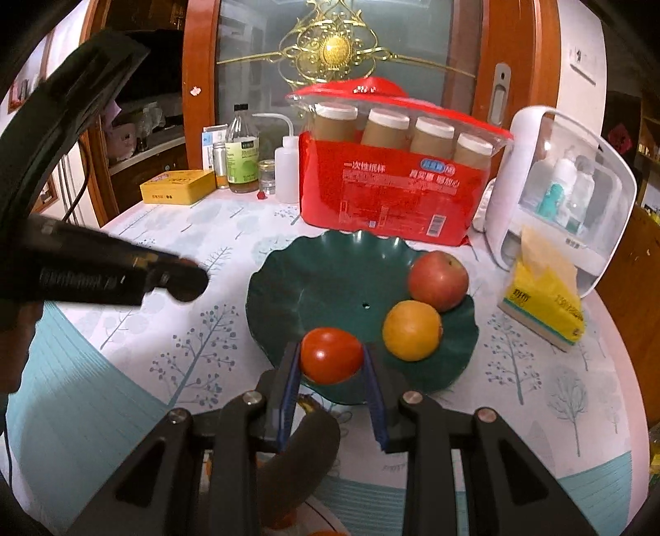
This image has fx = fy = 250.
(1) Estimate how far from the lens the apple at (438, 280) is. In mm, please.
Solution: 236 mm
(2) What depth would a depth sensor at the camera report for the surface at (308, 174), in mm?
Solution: 335 mm
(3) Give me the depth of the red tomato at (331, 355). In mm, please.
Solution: 106 mm
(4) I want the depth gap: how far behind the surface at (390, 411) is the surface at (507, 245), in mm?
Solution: 256 mm
